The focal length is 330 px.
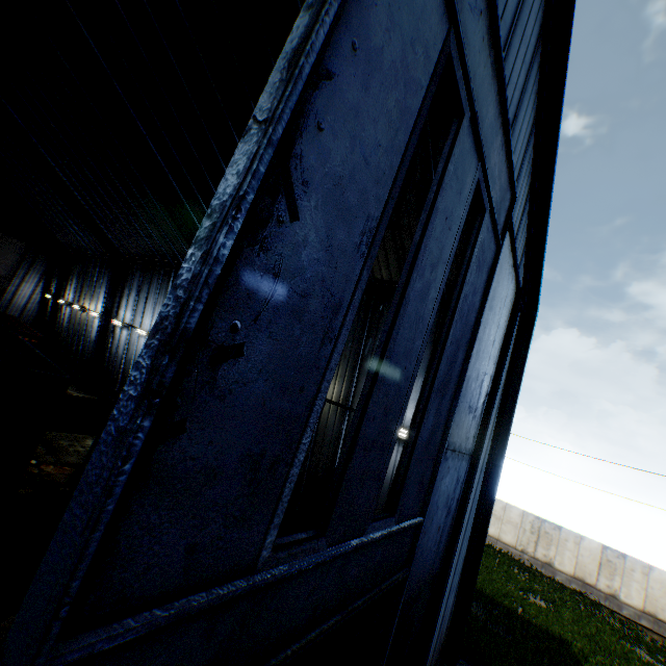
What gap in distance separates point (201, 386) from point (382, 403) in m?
1.92

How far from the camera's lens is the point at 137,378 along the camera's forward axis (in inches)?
53.2

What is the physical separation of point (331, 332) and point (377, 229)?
2.78 feet

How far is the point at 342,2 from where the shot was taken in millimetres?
1764

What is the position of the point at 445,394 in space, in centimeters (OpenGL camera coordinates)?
(159, -87, -468)

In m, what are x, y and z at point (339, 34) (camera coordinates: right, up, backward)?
(0.04, 1.60, -1.79)

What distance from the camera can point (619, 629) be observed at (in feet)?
61.4

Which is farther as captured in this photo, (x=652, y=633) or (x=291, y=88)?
(x=652, y=633)

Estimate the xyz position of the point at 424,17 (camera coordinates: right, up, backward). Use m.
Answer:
(0.66, 2.30, -2.43)

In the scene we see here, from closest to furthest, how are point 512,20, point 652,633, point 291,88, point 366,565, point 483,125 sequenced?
point 291,88
point 366,565
point 483,125
point 512,20
point 652,633

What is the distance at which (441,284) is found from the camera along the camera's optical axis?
146 inches

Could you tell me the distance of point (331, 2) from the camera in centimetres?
162

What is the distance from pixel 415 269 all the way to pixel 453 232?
3.31ft

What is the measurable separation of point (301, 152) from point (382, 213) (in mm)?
899

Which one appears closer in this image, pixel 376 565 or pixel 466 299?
pixel 376 565

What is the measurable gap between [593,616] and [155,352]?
29078mm

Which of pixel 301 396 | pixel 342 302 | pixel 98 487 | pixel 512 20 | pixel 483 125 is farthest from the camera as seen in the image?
pixel 512 20

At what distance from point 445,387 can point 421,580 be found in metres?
4.16

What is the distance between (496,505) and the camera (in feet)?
89.5

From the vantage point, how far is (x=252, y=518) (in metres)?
1.93

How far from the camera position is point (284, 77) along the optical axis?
159 cm

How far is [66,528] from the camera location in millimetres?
1255
